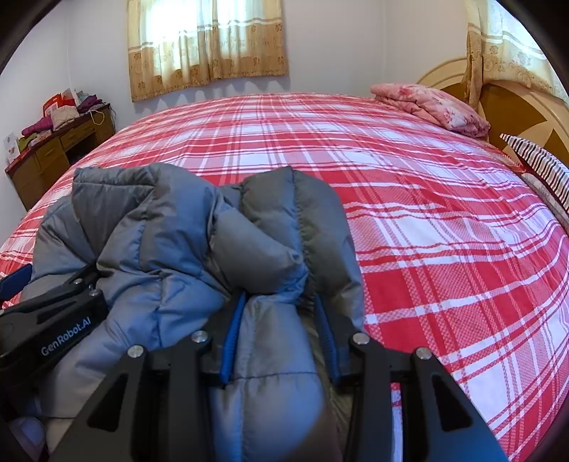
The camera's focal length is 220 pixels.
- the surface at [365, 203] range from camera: 21.8 cm.
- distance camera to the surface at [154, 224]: 10.0 cm.
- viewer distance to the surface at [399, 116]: 62.6 cm.
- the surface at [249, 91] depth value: 165.0 cm.
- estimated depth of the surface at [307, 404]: 6.3 cm.
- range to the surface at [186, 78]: 140.4 cm.
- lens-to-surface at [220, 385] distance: 6.3 cm.
